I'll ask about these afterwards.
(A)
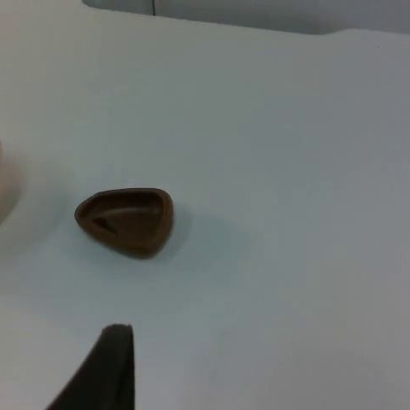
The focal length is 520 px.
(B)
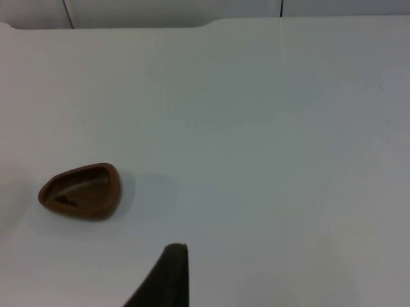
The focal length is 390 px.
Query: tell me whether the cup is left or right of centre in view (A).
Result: left
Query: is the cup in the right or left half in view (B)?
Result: left
